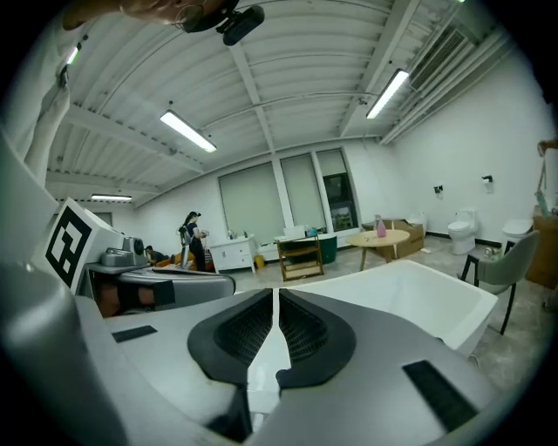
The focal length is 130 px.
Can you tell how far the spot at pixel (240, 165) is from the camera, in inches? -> ~122.3 in
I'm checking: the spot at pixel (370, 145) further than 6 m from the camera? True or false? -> False
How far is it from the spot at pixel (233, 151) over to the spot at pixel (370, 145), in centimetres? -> ~342.2 cm
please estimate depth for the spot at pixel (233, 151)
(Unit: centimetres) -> ~274.0 cm
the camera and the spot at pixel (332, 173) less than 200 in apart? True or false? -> True
